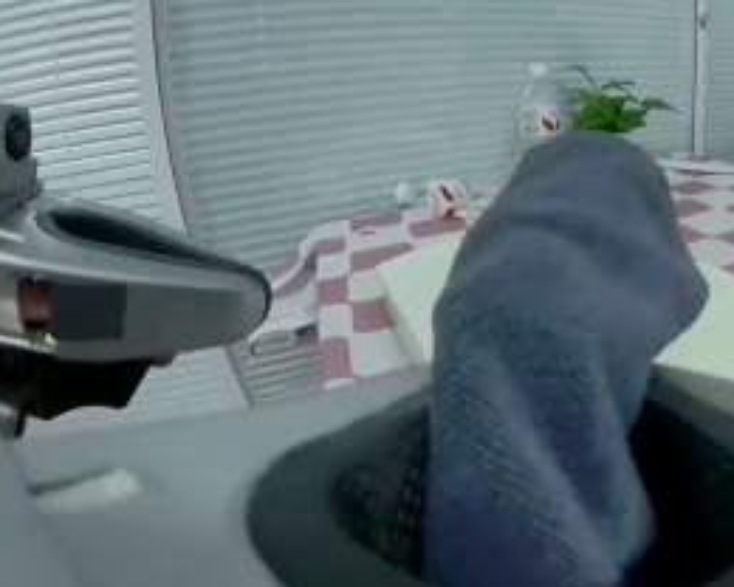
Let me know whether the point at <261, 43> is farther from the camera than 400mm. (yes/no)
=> Yes.
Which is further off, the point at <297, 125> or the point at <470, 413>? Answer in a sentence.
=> Seen from the camera, of the point at <297, 125> and the point at <470, 413> the further one is the point at <297, 125>.
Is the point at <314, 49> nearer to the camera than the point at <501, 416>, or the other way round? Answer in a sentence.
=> Checking the point at <501, 416> against the point at <314, 49>, the one with less depth is the point at <501, 416>.
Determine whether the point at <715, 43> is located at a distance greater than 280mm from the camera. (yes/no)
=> Yes.
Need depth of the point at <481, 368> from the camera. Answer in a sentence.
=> The distance between the camera and the point at <481, 368> comes out to 73mm.
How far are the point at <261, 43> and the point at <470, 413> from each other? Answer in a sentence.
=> Measured point to point, the point at <261, 43> and the point at <470, 413> are 717mm apart.
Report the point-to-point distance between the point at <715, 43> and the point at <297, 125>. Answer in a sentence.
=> distance from the point at <715, 43> to the point at <297, 125> is roughly 975mm
